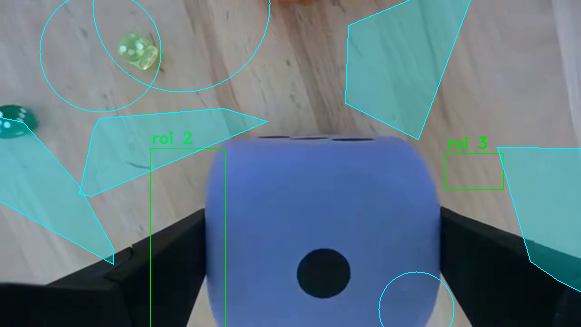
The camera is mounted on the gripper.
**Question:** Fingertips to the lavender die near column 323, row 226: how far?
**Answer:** roughly 2 centimetres

